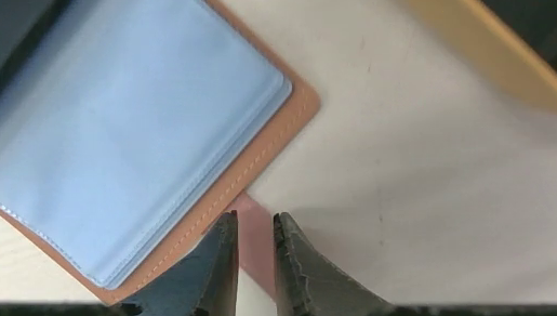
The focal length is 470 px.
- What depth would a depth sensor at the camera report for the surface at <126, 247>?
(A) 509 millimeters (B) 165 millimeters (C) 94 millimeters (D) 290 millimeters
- B
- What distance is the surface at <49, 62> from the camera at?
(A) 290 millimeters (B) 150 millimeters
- B
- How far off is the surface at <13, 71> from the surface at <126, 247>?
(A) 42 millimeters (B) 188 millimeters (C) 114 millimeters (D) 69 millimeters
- D
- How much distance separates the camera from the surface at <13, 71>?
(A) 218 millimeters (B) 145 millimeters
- B
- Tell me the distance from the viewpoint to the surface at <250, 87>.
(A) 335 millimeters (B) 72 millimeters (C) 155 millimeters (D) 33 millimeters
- C
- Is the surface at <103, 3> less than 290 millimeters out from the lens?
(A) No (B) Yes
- B
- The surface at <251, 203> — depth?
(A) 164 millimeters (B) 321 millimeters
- A
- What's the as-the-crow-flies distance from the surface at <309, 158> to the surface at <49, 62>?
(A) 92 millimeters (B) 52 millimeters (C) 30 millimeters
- A
